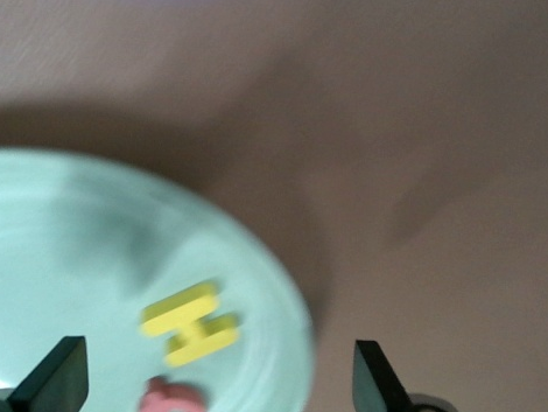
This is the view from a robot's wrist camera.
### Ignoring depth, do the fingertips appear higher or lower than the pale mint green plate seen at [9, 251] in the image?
Lower.

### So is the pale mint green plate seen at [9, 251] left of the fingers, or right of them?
Left.

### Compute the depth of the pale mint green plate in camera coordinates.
About 16.6 cm.

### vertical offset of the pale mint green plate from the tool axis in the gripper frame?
4.0 cm up.

